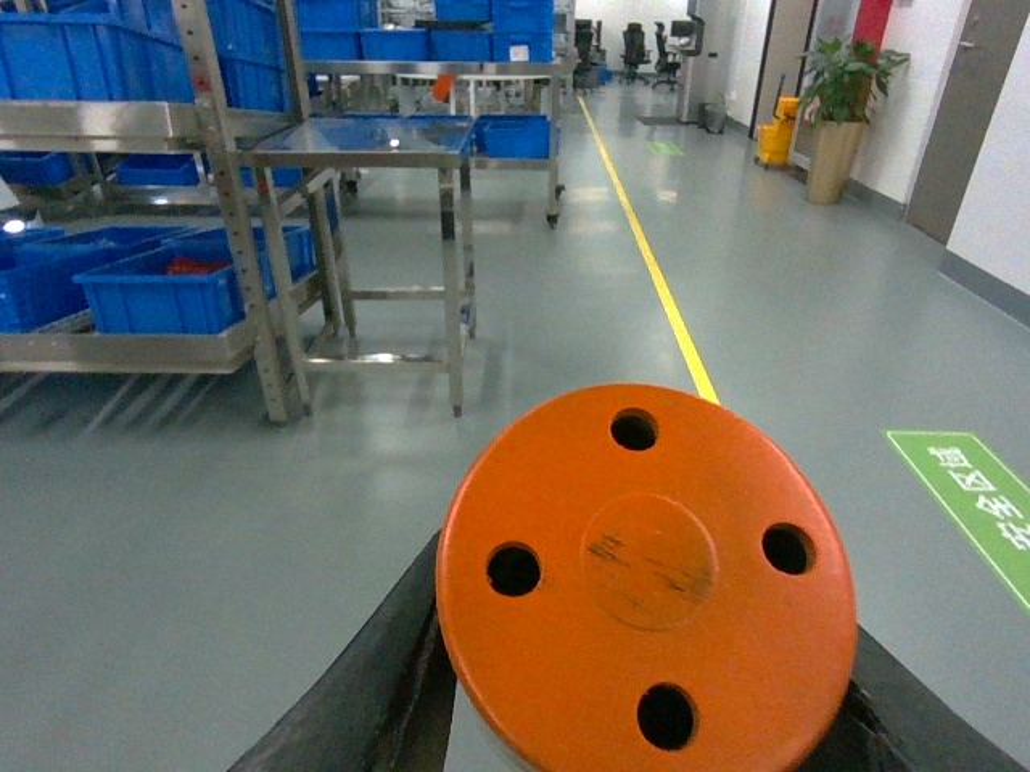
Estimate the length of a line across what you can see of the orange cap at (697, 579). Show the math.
Physical span ~ 4.4 cm
Opposite edges: (438, 579), (850, 579)
Span in pixels = 850 - 438 = 412 px
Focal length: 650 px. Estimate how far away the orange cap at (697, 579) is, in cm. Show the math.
Depth = focal length * physical span / span in pixels = 650 * 4.4 / 412 = 6.9 cm
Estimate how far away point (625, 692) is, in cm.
6.2
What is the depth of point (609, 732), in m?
0.061
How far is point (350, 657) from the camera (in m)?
0.068
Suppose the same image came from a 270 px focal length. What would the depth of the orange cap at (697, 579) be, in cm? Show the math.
Depth = focal length * physical span / span in pixels = 270 * 4.4 / 412 = 2.9 cm
